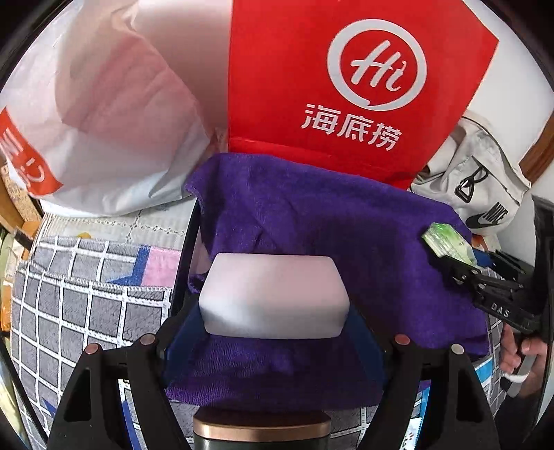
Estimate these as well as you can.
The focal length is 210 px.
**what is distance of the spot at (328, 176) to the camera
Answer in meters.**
about 0.20 meters

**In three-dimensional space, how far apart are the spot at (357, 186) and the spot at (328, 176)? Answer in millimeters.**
about 36 millimeters

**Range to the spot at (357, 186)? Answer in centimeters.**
about 21 centimeters

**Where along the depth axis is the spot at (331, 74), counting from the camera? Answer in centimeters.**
about 12 centimeters

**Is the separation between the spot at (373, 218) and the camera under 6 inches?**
no

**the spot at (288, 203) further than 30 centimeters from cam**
no

